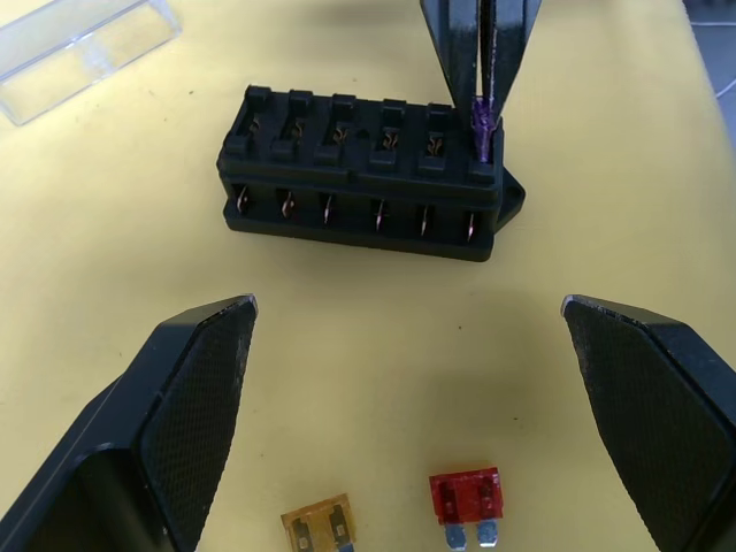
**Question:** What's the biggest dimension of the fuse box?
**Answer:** 0.100 metres

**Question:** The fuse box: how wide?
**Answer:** 0.047 metres

